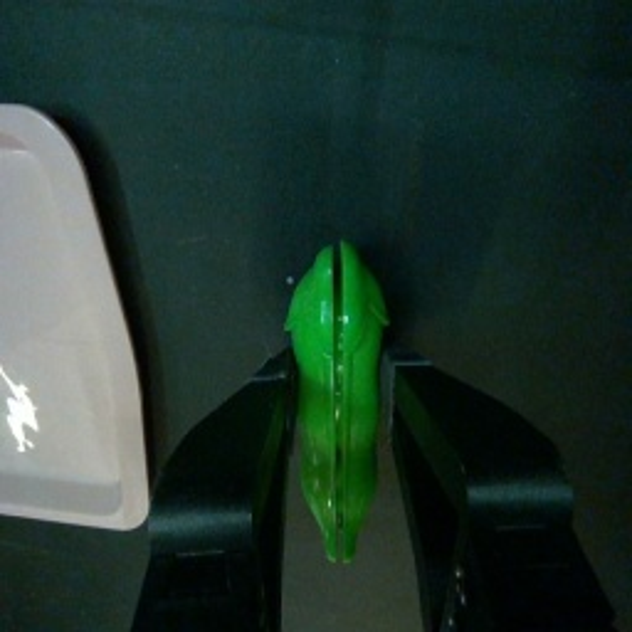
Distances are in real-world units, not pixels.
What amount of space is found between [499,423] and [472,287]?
2.29 inches

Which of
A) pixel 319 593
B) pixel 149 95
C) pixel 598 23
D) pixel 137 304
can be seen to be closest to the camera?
pixel 598 23

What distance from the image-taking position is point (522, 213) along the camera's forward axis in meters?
0.124

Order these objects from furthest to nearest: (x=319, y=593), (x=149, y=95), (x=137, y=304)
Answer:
(x=319, y=593)
(x=137, y=304)
(x=149, y=95)

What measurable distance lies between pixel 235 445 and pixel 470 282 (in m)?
0.092

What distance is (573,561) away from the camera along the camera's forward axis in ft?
0.223

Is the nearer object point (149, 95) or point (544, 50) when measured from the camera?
point (544, 50)

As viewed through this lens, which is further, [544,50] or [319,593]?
[319,593]

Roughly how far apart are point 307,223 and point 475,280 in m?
0.060

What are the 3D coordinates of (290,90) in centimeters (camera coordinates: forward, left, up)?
(12.2, 0.9, 5.3)

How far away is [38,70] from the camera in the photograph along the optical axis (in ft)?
0.433

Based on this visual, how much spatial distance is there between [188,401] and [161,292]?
39 mm

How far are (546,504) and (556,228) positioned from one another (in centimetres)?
7.8

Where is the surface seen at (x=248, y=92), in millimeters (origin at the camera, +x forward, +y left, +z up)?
(124, 22, 53)

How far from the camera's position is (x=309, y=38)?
0.116 m

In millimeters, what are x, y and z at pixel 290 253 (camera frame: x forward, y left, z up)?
(140, 10, 16)

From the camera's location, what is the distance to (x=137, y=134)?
0.134m

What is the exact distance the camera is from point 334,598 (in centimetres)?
20.1

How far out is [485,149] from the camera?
11.9cm

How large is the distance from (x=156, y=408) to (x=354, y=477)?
0.101m

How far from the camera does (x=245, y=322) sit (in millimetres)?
153

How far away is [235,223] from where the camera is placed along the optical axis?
13.9cm

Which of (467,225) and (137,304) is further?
(137,304)
